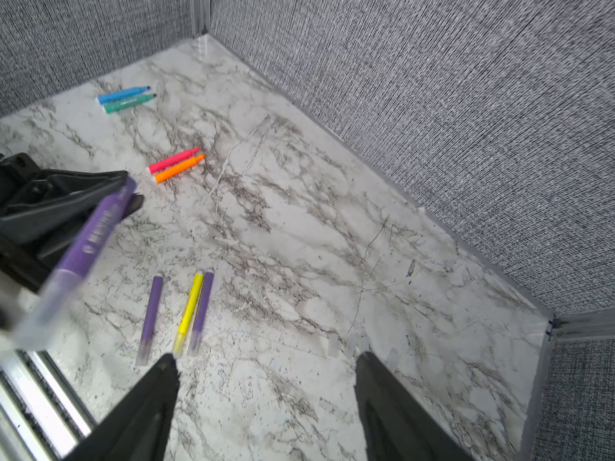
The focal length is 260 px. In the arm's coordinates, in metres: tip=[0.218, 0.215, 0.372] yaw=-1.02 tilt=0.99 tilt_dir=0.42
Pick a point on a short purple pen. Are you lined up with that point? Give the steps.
Short purple pen: pixel (152, 312)
Spot straight below the gripper: (226, 376)
Error right in the image ≈ -0.126 m
Error up in the image ≈ 0.082 m
Image right, in the arm's axes = (cos(yaw), sin(yaw)) = (cos(-1.02), sin(-1.02)) = (0.523, -0.852)
Image up, in the arm's axes = (-sin(yaw), cos(yaw)) = (0.852, 0.523)
Move = error right × image right + error up × image up = -0.126 × (0.523, -0.852) + 0.082 × (0.852, 0.523) = (0.004, 0.150) m
New position = tip + move = (0.218, 0.215) + (0.004, 0.150) = (0.222, 0.365) m
Distance to move = √(0.004² + 0.150²) = 0.150 m
Lined up (within 0.02 m)? 0.150 ≥ 0.02, so no
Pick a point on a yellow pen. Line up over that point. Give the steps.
Yellow pen: pixel (195, 290)
Spot straight below the gripper: (226, 376)
Error right in the image ≈ -0.064 m
Error up in the image ≈ 0.120 m
Image right, in the arm's axes = (cos(yaw), sin(yaw)) = (cos(-1.02), sin(-1.02)) = (0.523, -0.852)
Image up, in the arm's axes = (-sin(yaw), cos(yaw)) = (0.852, 0.523)
Move = error right × image right + error up × image up = -0.064 × (0.523, -0.852) + 0.120 × (0.852, 0.523) = (0.069, 0.117) m
New position = tip + move = (0.218, 0.215) + (0.069, 0.117) = (0.287, 0.332) m
Distance to move = √(0.069² + 0.117²) = 0.136 m
Lined up already (within 0.02 m)? 0.136 ≥ 0.02, so no
